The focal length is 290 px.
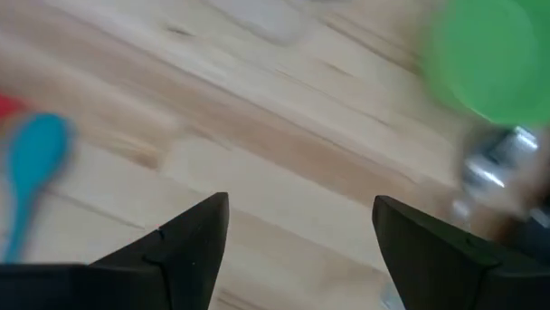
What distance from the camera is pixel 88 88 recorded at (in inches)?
8.45

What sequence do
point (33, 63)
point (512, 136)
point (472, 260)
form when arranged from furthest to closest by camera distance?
1. point (512, 136)
2. point (33, 63)
3. point (472, 260)

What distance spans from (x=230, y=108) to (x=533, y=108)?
8.42 inches

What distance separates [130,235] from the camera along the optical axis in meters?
0.226

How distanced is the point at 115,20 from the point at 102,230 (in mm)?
157

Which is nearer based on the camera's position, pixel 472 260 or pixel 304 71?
pixel 472 260

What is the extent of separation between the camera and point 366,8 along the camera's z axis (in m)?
0.225

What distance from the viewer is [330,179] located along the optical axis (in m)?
0.234

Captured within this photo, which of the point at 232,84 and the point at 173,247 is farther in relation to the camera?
the point at 232,84

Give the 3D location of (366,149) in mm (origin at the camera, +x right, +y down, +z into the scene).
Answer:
(73, -5, 235)

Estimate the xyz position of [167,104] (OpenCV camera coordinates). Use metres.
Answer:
(-0.080, -0.038, 0.220)

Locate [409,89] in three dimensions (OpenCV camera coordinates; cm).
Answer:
(10.7, -5.2, 23.3)

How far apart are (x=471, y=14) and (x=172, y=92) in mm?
229

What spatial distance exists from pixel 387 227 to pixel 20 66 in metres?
0.263

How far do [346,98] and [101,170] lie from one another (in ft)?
0.638

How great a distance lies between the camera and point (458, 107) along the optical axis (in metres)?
0.208

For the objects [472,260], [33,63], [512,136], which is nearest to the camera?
[472,260]

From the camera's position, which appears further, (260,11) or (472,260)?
(260,11)

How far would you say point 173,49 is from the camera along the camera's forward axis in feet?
0.711

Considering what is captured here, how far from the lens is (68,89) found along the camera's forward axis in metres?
0.213

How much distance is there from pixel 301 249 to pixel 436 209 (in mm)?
117

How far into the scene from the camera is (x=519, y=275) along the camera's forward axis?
5.1 cm

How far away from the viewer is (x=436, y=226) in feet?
0.256
